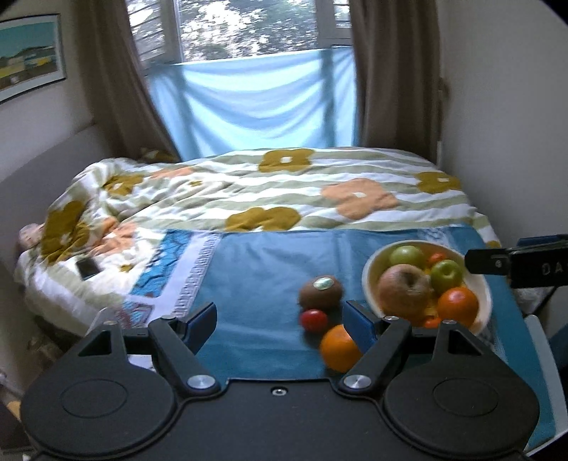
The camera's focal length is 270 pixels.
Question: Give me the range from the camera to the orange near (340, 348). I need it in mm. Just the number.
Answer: 268

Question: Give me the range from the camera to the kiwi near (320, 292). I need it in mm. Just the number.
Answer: 343

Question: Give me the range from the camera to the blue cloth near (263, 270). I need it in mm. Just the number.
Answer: 438

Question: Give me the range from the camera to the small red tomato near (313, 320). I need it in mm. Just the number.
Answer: 324

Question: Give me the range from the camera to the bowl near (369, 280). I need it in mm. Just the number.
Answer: 355

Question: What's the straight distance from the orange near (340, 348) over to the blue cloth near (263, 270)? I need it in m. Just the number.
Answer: 0.207

